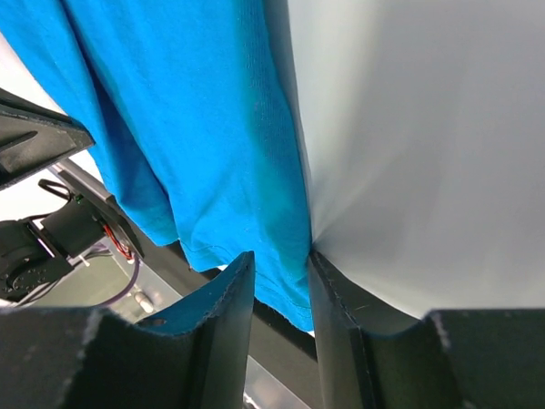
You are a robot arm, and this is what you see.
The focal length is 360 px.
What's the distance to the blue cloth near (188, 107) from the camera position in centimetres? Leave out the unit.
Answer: 15.0
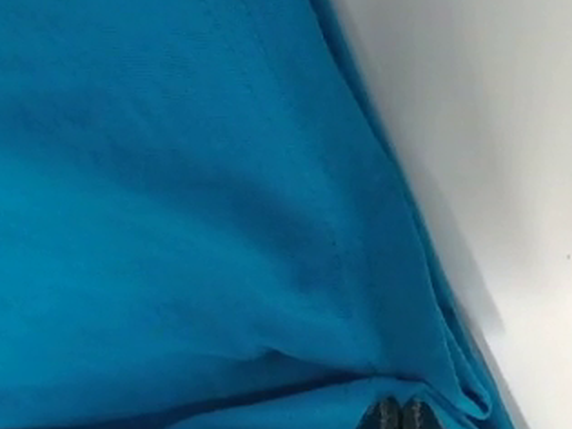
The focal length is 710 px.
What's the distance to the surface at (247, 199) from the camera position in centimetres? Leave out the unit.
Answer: 18.7
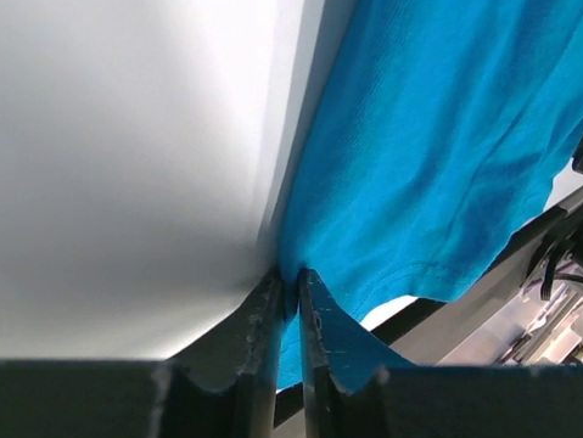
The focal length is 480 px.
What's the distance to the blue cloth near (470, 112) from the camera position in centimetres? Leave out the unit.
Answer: 15.0
